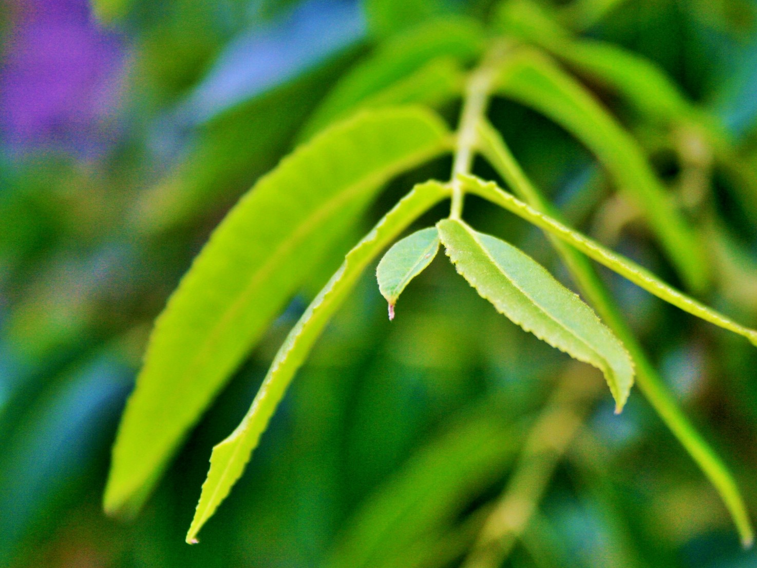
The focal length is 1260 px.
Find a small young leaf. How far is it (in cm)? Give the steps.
Location: (254, 278)
Edges: (103, 506), (402, 107)
Span in pixels = sqrt((402 - 103)^2 + (506 - 107)^2) = 499 px
Physical span ≈ 6.4 cm
Depth = focal length * physical span / span in pixels = 1260 * 6.4 / 499 = 16.2 cm
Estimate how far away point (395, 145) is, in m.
0.17
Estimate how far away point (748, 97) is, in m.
0.24
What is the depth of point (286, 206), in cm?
15.9
